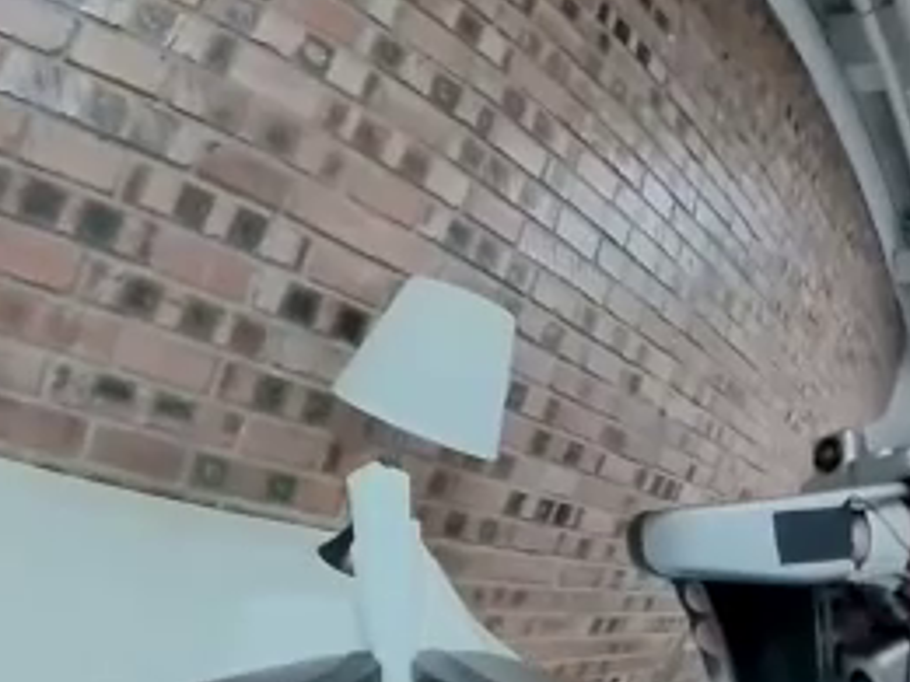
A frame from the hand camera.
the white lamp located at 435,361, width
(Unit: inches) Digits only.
6.7

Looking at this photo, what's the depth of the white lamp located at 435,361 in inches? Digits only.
22.6

